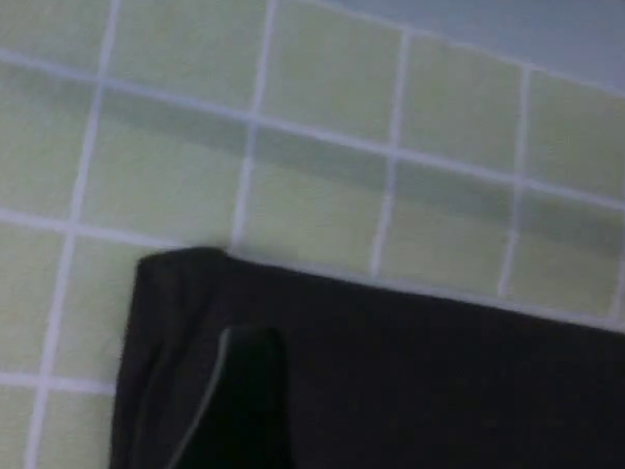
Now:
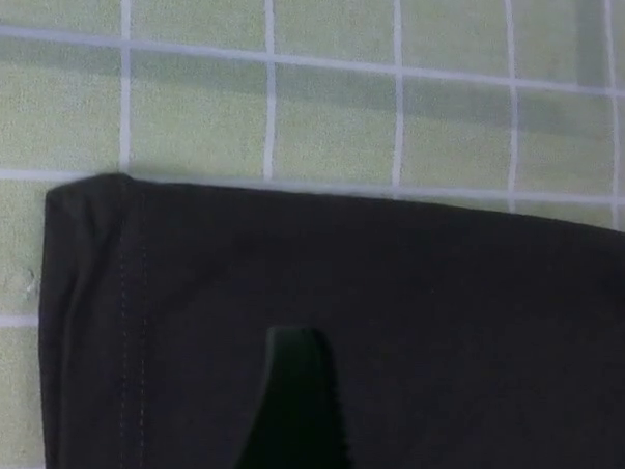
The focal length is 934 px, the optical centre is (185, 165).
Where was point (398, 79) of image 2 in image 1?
[516, 189]
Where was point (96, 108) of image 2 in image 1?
[219, 181]
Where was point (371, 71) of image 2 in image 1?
[491, 178]
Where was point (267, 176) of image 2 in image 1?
[373, 273]
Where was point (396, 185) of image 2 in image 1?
[499, 298]
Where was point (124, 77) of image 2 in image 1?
[247, 153]
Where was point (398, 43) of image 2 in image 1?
[521, 153]
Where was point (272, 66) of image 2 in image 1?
[393, 161]
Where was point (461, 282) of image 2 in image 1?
[556, 409]
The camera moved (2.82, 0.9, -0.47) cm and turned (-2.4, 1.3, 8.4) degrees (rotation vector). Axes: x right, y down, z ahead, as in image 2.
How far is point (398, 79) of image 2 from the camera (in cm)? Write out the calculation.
In image 1: (516, 189)
Lens distortion: small
Corrected for the turn = (516, 189) rotated by (2.4, -1.3, -8.4) degrees = (490, 103)
Disparity in x = 490 - 398 = 92 px
Pixels from centre = 490 - 185 = 305 px
Depth = (focal length × move right - pixels from centre × move ahead) / disparity = (934 × 2.82 - 305 × (-0.47)) / 92 = (2633.88 - (-143.35)) / 92 = 2777.23 / 92 = 30.2 cm
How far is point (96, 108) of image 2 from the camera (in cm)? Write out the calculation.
In image 1: (219, 181)
Lens distortion: small
Corrected for the turn = (219, 181) rotated by (2.4, -1.3, -8.4) degrees = (197, 138)
Disparity in x = 197 - 96 = 101 px
Pixels from centre = 197 - 185 = 12 px
Depth = (focal length × move right - pixels from centre × move ahead) / disparity = (934 × 2.82 - 12 × (-0.47)) / 101 = (2633.88 - (-5.64)) / 101 = 2639.52 / 101 = 26.1 cm
